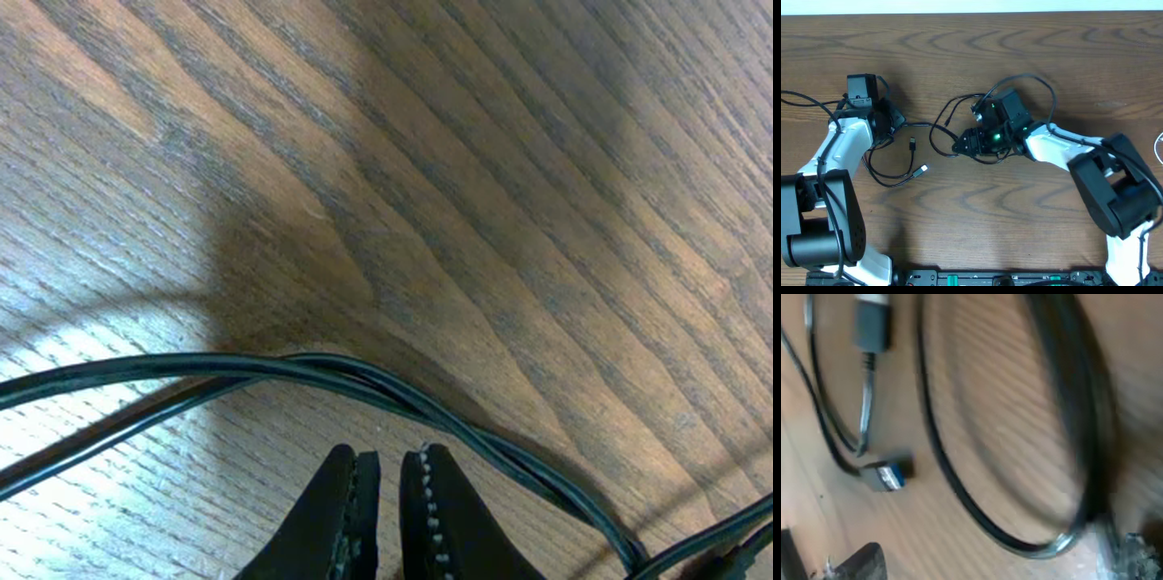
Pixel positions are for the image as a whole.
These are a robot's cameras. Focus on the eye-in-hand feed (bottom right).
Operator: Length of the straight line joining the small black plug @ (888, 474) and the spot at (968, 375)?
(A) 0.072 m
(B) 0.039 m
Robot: (A)
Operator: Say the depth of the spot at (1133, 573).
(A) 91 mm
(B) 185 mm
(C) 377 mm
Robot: (A)
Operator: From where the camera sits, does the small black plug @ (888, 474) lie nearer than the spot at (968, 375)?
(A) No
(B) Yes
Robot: (A)
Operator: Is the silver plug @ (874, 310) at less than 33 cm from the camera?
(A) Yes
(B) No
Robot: (A)
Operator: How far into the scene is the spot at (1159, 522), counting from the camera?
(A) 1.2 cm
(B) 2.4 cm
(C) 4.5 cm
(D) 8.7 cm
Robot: (D)
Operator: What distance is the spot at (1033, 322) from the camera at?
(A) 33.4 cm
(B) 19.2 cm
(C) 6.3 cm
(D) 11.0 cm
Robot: (D)
